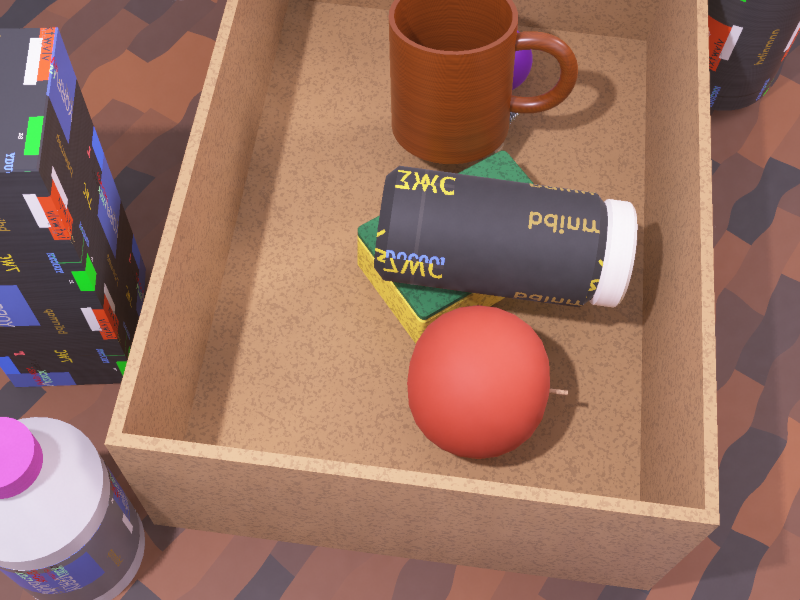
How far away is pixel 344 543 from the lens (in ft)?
1.737

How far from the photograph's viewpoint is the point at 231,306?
602 millimetres

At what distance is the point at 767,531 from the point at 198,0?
1.641ft

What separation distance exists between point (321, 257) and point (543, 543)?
0.739 feet

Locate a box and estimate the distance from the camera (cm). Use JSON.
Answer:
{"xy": [59, 227], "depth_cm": 43.6}

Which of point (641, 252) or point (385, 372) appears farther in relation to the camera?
point (641, 252)

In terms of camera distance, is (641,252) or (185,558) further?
(641,252)

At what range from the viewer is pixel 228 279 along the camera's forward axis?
0.611 m

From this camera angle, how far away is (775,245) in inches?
25.14

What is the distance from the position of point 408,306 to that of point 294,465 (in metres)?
0.157

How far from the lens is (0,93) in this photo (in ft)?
1.368

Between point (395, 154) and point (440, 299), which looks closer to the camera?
point (440, 299)

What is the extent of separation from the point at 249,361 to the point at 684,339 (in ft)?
0.784

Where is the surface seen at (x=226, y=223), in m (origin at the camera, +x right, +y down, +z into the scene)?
(-0.101, -0.045, 0.602)

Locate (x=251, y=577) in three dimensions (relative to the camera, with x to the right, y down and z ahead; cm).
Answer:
(-7.6, 14.3, 53.2)

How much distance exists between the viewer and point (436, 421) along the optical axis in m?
0.515

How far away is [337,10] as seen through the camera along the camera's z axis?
71.4 cm

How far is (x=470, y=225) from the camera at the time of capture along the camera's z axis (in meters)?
0.519
